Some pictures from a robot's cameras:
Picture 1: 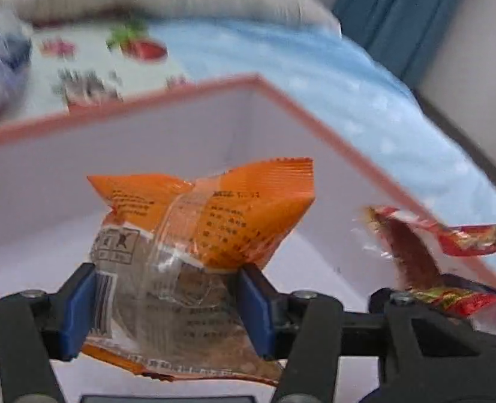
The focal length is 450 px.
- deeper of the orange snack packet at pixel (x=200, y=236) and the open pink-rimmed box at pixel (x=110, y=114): the open pink-rimmed box
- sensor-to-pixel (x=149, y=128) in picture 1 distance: 367 mm
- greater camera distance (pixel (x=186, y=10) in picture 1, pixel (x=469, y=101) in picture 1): pixel (x=469, y=101) in picture 1
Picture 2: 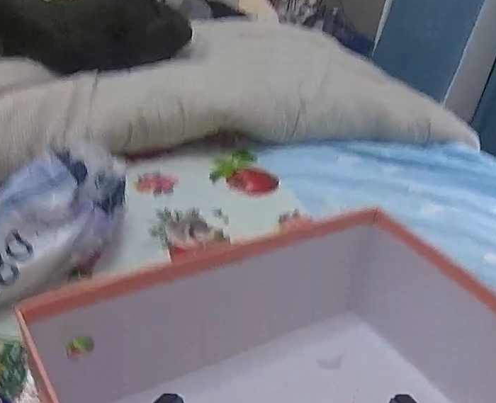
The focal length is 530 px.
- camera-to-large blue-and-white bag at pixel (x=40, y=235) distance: 447 mm
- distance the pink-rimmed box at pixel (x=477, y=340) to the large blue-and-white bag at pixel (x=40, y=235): 379 mm
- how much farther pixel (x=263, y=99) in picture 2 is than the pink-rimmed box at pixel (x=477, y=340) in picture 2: 385 mm
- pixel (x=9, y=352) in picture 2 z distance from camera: 383 mm
